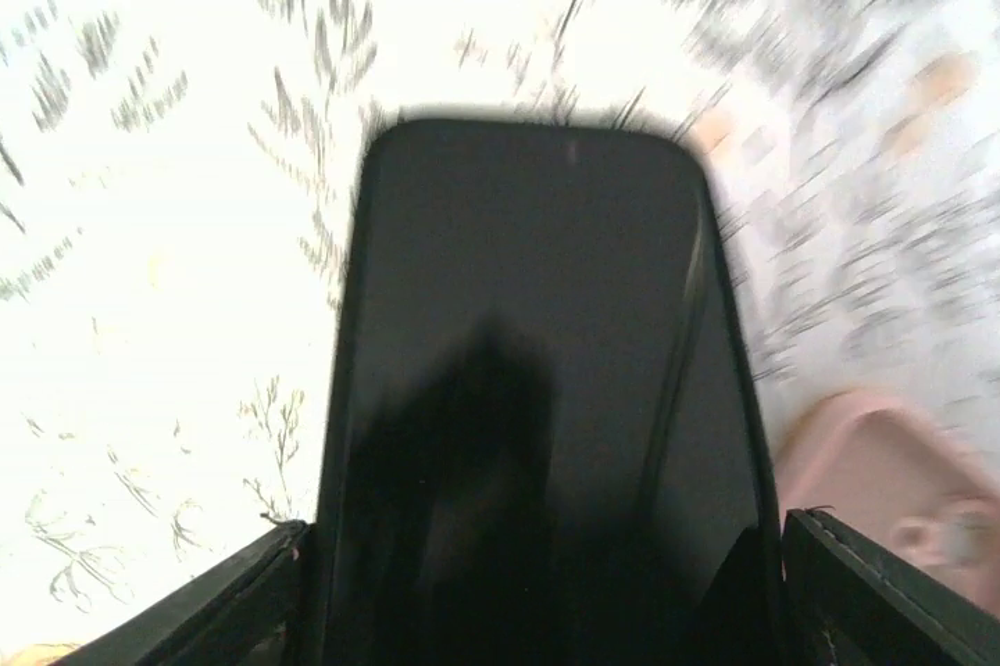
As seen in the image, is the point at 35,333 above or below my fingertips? In the image, the point at 35,333 is above the fingertips.
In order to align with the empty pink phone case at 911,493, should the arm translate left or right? Right, I think.
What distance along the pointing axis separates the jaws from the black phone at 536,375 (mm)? The black phone at 536,375: 49 mm.
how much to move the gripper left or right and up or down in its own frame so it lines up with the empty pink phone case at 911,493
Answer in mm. It's 96 mm to the right and 35 mm down in the gripper's frame.
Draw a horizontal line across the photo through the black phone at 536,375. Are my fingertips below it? Yes.
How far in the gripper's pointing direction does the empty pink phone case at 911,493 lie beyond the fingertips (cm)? 5.8 cm or so.
